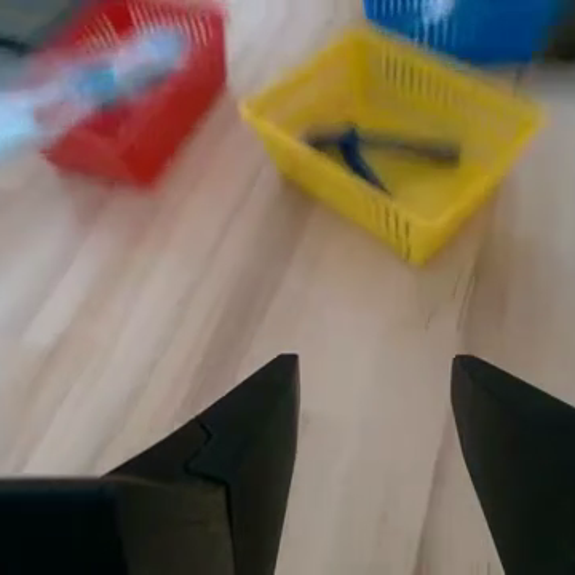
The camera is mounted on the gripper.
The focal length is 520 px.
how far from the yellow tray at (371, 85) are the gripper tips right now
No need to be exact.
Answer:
31 centimeters away.
